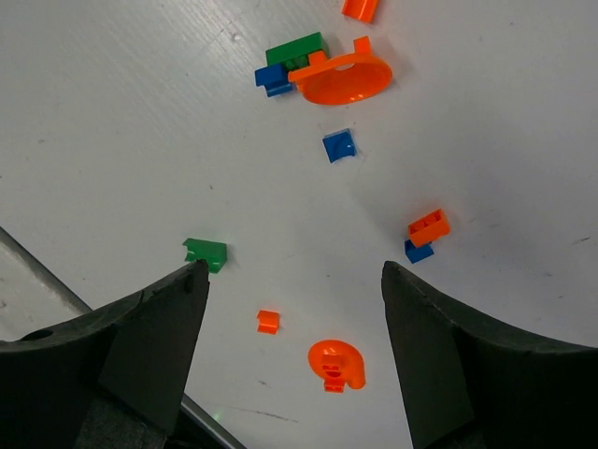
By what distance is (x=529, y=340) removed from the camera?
7.0 centimetres

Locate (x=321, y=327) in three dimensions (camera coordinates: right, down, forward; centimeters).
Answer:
(1.3, 8.5, 29.7)

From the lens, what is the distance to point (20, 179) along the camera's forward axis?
0.966ft

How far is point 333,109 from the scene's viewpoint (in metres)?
0.219

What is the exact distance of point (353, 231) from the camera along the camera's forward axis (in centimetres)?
25.2

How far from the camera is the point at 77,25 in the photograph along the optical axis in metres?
0.228

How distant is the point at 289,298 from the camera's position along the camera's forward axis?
0.955 feet

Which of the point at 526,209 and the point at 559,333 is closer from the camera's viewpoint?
the point at 526,209

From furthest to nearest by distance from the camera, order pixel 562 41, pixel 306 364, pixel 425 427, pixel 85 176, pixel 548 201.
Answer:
1. pixel 306 364
2. pixel 85 176
3. pixel 548 201
4. pixel 562 41
5. pixel 425 427

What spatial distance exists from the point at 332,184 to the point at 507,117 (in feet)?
0.353

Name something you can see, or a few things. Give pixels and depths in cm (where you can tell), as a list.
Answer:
- loose bricks [337, 144]: 22.2 cm
- orange ring [341, 79]

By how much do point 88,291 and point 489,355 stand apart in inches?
14.32

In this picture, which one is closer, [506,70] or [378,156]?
[506,70]

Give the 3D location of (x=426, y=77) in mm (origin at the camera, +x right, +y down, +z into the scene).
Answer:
(66, -80, 200)

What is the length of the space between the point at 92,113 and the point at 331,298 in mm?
218

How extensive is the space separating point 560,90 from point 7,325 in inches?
20.64

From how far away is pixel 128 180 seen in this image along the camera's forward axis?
272mm

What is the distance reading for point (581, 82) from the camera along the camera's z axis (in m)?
0.186
